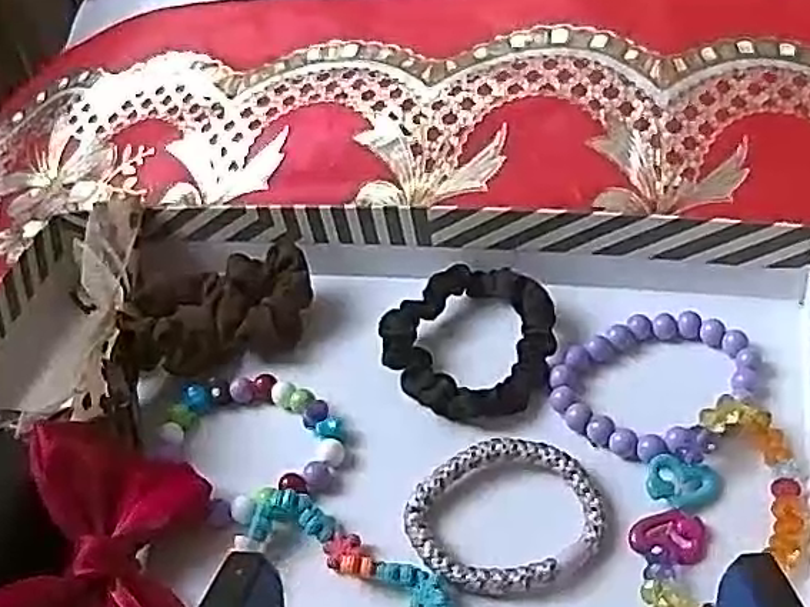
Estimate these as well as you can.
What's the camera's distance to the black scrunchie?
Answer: 29.8 centimeters
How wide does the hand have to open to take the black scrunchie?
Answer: 6.1 centimeters
